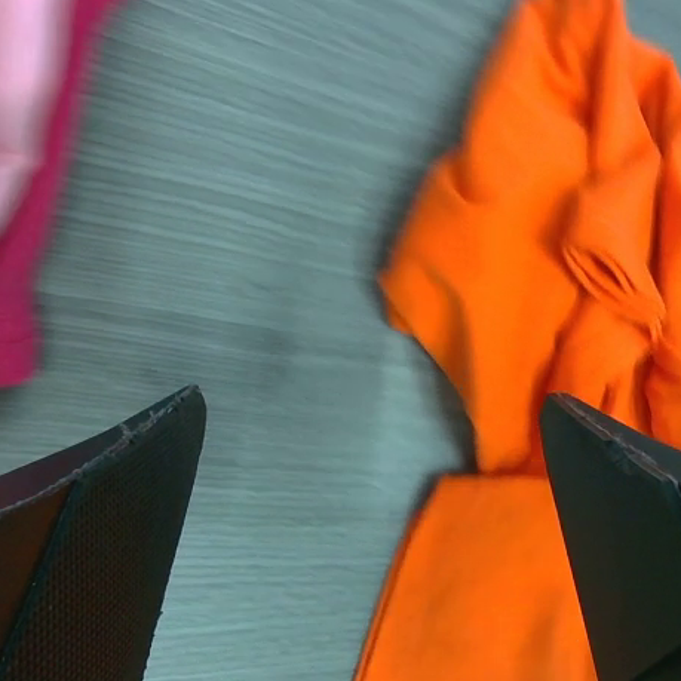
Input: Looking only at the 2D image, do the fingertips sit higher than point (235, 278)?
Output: No
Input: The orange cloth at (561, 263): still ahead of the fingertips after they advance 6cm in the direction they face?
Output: Yes
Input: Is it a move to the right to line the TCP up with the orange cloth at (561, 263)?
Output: Yes
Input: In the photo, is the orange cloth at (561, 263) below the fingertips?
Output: No
